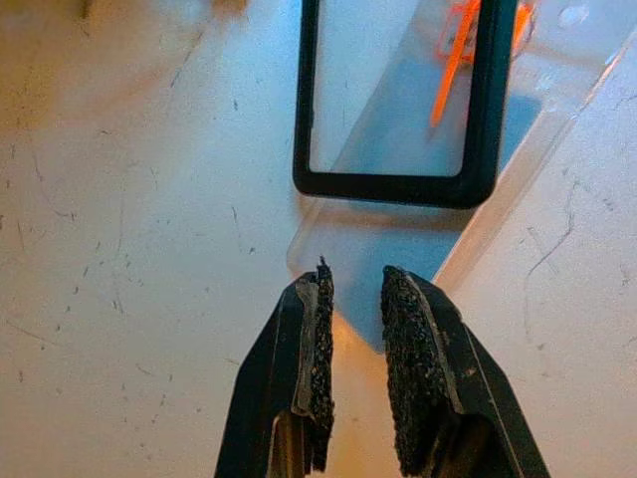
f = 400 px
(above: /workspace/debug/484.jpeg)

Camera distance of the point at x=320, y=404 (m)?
0.072 m
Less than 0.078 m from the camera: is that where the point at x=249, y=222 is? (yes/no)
no
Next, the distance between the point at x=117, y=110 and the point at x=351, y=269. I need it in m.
0.108 m
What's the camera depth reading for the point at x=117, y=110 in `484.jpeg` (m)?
0.154 m
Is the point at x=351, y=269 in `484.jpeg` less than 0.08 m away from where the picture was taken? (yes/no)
no
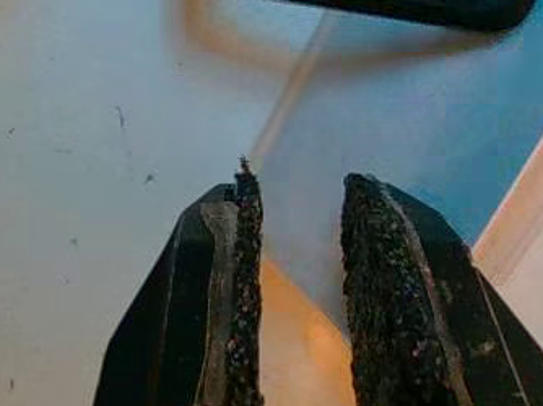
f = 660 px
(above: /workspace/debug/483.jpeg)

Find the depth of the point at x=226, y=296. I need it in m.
0.080 m
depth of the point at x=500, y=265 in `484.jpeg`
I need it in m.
0.119 m
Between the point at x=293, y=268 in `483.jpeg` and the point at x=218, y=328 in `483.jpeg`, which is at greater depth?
the point at x=293, y=268 in `483.jpeg`
